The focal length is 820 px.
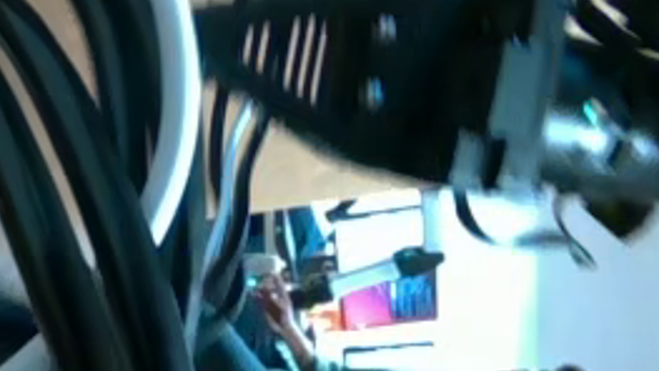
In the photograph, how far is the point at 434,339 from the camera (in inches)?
138.24

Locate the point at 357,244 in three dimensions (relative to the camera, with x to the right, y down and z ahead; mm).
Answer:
(75, 186, 2695)

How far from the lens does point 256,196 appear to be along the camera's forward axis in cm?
97.0

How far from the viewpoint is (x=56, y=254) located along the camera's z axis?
0.075 m

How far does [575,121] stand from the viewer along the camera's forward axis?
29.4 centimetres

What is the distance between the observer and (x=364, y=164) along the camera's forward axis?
26.1cm

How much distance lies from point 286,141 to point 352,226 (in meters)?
1.773

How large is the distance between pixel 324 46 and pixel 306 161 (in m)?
0.693

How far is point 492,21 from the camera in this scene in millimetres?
260

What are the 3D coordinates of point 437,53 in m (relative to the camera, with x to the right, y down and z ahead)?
(0.032, -0.041, 0.265)

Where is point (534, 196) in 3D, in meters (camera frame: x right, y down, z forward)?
(0.059, 0.003, 0.261)

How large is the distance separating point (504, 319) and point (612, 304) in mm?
456

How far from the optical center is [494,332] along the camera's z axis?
3703 mm

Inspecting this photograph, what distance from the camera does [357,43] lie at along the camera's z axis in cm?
26.2

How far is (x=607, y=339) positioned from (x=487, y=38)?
150.56 inches

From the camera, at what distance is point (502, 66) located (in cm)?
25.2
